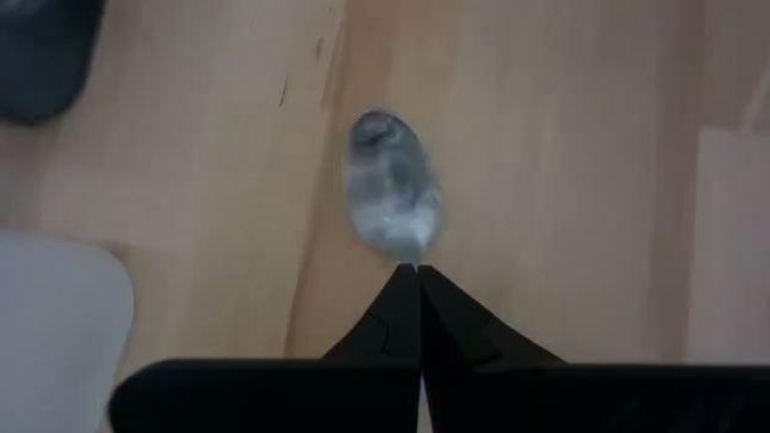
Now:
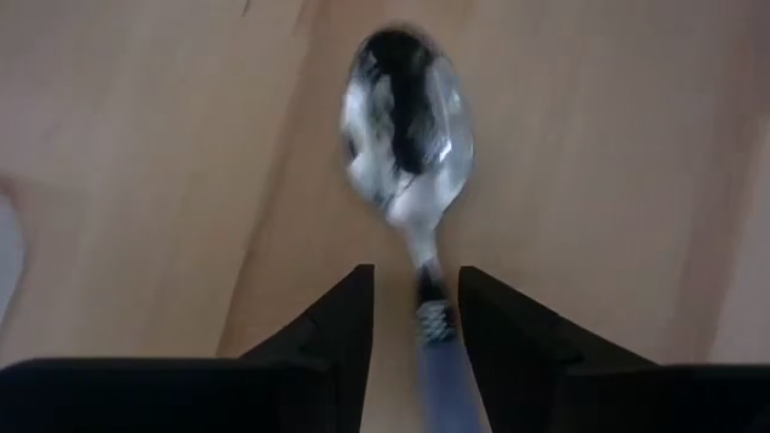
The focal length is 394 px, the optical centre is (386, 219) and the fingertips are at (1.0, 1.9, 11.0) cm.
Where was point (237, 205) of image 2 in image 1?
[288, 252]
